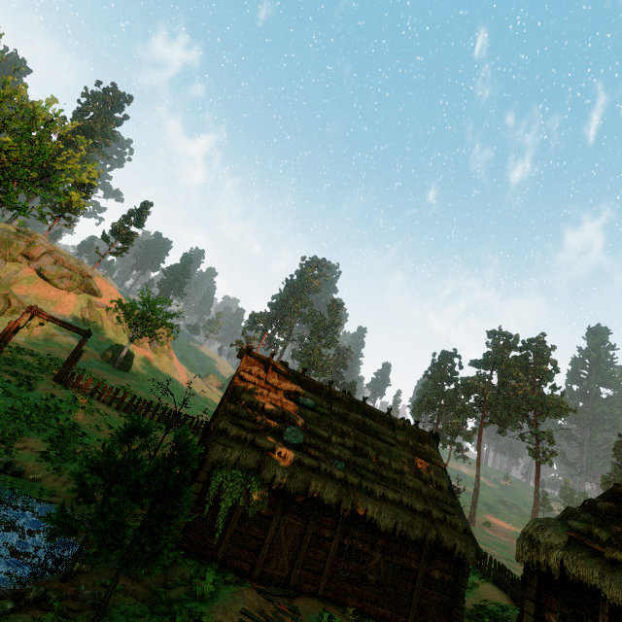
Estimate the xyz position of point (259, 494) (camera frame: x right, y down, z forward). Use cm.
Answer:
(-191, 685, 1163)

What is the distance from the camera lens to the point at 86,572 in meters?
7.78

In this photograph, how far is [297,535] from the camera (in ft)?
38.7

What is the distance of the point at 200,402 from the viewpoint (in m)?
47.6

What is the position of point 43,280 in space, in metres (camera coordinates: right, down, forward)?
(-37.42, -4.28, 43.47)

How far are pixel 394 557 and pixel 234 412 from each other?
8689 millimetres

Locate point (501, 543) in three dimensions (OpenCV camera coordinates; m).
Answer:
(25.75, 31.39, 41.94)

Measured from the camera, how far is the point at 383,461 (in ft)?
48.8

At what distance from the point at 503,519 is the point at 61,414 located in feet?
270

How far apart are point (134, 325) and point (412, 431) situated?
110 feet

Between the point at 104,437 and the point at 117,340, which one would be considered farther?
the point at 117,340

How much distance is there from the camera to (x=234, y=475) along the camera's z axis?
1152 cm

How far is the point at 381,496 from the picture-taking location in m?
13.2

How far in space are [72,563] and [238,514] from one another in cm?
528

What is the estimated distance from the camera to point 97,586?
7121 millimetres

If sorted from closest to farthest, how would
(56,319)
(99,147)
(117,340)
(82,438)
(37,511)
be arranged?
1. (37,511)
2. (82,438)
3. (56,319)
4. (117,340)
5. (99,147)

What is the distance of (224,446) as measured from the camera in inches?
451

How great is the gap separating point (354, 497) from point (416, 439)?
6.90m

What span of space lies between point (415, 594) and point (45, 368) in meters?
27.2

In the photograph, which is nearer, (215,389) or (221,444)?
(221,444)

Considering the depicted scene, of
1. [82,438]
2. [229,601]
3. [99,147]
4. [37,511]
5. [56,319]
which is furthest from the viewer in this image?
[99,147]

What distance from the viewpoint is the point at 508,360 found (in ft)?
207

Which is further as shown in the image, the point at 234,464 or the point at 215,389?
the point at 215,389
